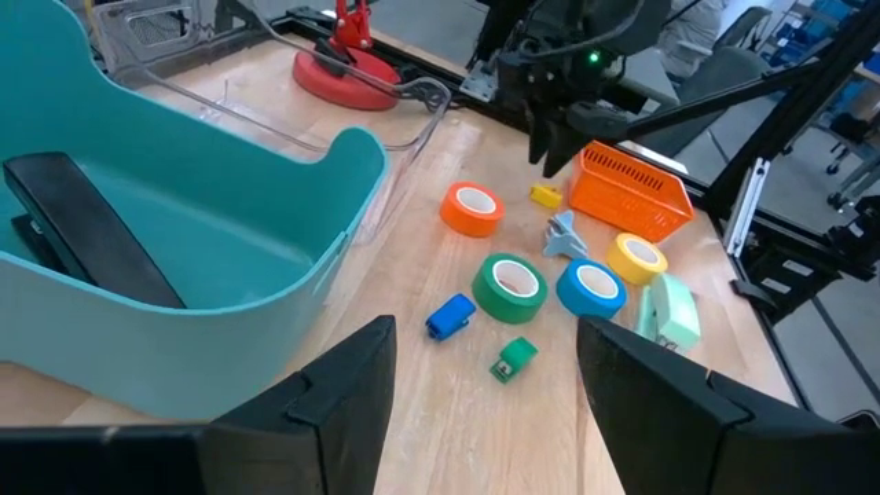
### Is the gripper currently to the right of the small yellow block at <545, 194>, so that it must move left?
Nope

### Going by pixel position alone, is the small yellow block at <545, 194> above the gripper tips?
Yep.

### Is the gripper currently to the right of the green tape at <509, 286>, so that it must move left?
Nope

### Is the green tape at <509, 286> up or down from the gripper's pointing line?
You'd move down.

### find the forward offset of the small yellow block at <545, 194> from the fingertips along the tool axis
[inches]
Around 17 inches to go.

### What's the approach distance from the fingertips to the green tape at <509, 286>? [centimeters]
That'd be 25 centimeters.

